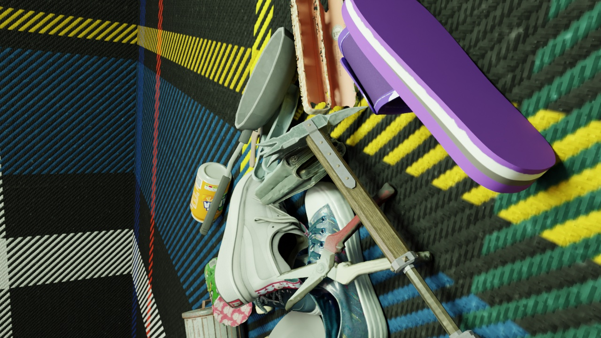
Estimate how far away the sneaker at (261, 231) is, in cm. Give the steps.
Edge pixels: (251, 171), (226, 302)
Real size across the view ≈ 20.7 cm
Size in pixels = √((251 - 226)² + (302 - 171)²) = 133 px
Focal length ≈ 430 px
Depth = focal length × real size / size in pixels = 430 × 20.7 / 133 = 66.9 cm
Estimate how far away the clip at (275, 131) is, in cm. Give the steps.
Edge pixels: (291, 84), (261, 180)
Real size across the view ≈ 15.9 cm
Size in pixels = √((291 - 261)² + (180 - 84)²) = 101 px
Depth = focal length × real size / size in pixels = 430 × 15.9 / 101 = 67.7 cm
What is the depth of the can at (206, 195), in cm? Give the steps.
Edge pixels: (215, 162), (201, 222)
Real size across the view ≈ 14.8 cm
Size in pixels = √((215 - 201)² + (222 - 162)²) = 62 px
Depth = focal length × real size / size in pixels = 430 × 14.8 / 62 = 102.6 cm
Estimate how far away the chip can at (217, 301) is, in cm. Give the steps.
Edge pixels: (204, 268), (245, 321)
Real size across the view ≈ 14.0 cm
Size in pixels = √((245 - 204)² + (321 - 268)²) = 67 px
Depth = focal length × real size / size in pixels = 430 × 14.0 / 67 = 89.9 cm
